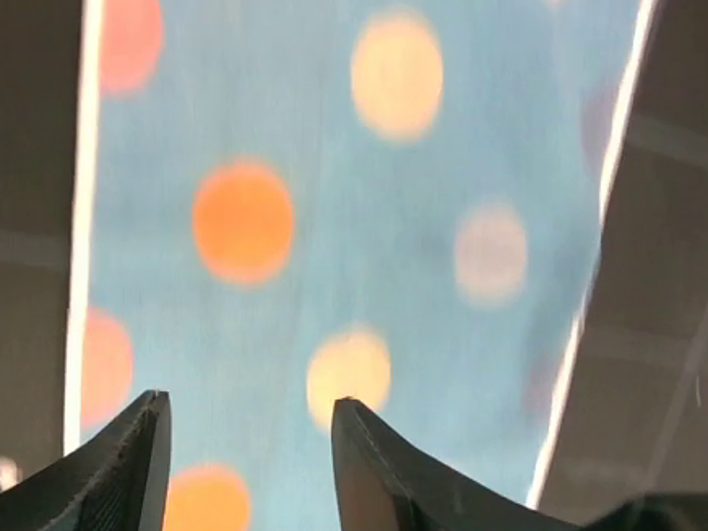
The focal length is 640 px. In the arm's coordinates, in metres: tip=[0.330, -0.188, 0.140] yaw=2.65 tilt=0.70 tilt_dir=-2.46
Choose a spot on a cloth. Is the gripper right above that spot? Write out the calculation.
Cloth: at (345, 143)
Where the gripper would land: (158, 312)
Gap right in the picture: about 0.081 m
Gap up in the picture: about 0.069 m
Picture right, in the arm's axes = (cos(yaw), sin(yaw)) = (cos(2.65), sin(2.65)) = (-0.882, 0.472)
Picture up, in the arm's axes = (-sin(yaw), cos(yaw)) = (-0.472, -0.882)
Move = gap right * picture right + gap up * picture up = 0.081 * (-0.882, 0.472) + 0.069 * (-0.472, -0.882) = (-0.104, -0.023) m
Goal = tip + move = (0.330, -0.188) + (-0.104, -0.023) = (0.226, -0.211) m
Length of the move = sqrt((-0.104)^2 + (-0.023)^2) = 0.107 m
Lined up (within 0.02 m)? 0.107 >= 0.02, so no
